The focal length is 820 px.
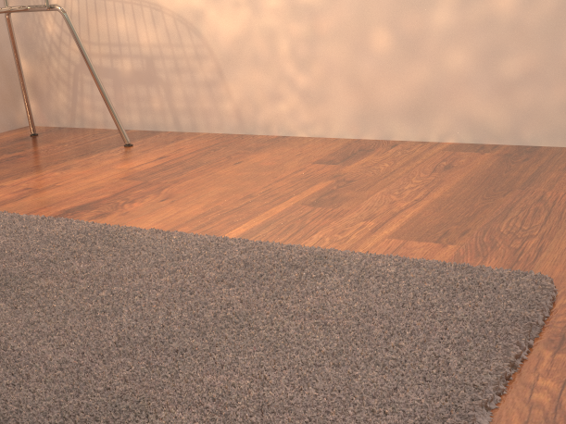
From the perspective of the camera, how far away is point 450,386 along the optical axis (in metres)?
0.83

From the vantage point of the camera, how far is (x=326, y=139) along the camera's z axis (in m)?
2.22

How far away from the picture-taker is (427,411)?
778 millimetres

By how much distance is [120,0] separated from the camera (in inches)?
96.2

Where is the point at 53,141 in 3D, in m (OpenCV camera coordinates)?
(-0.69, -0.21, 2.45)

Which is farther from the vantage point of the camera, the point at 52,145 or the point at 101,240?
the point at 52,145

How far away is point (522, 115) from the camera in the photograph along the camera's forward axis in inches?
78.2

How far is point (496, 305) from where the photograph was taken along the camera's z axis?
1.01 metres

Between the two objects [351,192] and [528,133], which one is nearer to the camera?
[351,192]

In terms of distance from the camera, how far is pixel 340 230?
142cm

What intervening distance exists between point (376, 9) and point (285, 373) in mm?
1406

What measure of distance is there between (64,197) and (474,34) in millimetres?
1028

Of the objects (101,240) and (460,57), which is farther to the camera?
(460,57)

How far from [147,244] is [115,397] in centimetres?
53

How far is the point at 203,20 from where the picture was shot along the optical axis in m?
2.33

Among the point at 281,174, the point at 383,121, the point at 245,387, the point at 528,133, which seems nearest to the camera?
the point at 245,387

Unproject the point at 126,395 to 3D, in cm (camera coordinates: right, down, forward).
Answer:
(-16, 19, 84)

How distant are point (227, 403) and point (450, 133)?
55.6 inches

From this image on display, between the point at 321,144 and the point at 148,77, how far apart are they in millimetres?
636

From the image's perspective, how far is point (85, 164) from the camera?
2.09 meters

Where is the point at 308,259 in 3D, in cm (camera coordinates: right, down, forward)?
(4, 7, 122)

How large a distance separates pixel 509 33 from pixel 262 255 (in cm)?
101

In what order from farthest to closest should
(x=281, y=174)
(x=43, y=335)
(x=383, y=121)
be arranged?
1. (x=383, y=121)
2. (x=281, y=174)
3. (x=43, y=335)
